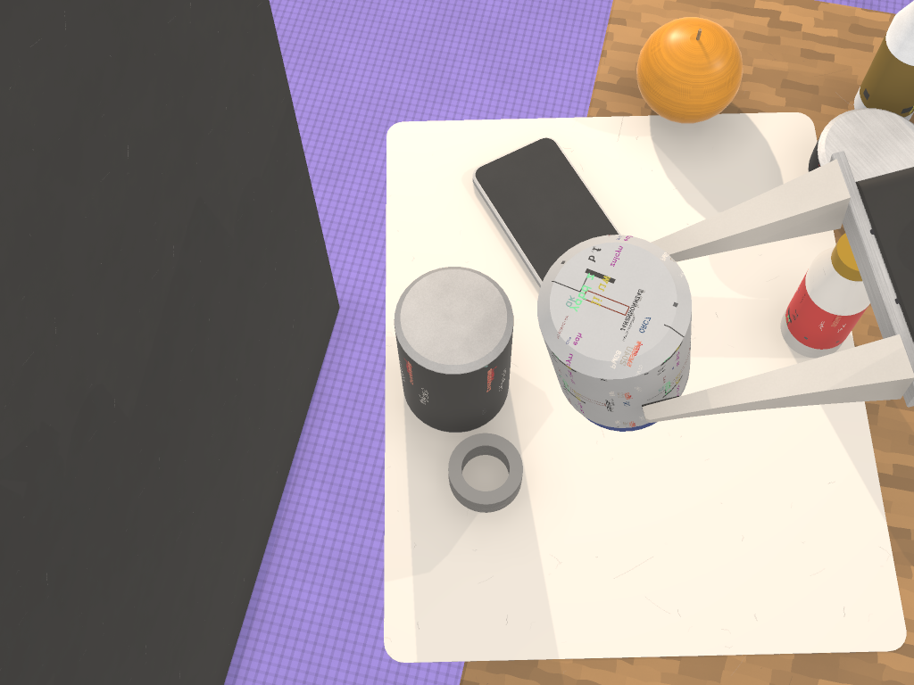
Operator: What's the camera depth reading for the jar at pixel (x=617, y=328) (mm)? Roughly is fine. Digits only.
Robot: 478
Operator: Compute the depth of the can at pixel (x=454, y=348) in camera coordinates. Answer in mm. Roughly is fine. Digits only.
Robot: 705
Operator: Is the bottle at pixel (x=826, y=303) at a shallower depth than the spot at pixel (x=606, y=265)? Yes or no?
Robot: No
Operator: If I'm looking through this camera, how far away is the spot at pixel (x=834, y=236) (mm)? Roughly is fine. Digits only.
Robot: 861
Operator: Is the spot at pixel (x=901, y=585) out past 1700 mm from the camera? Yes or no?
Robot: No
Operator: What is the distance between the camera and the spot at pixel (x=735, y=398) (mm)? Roughly is fine. Digits only.
Robot: 510
Operator: Range to the spot at pixel (x=90, y=148) (mm)? Roughly is fine. Digits only.
Robot: 820
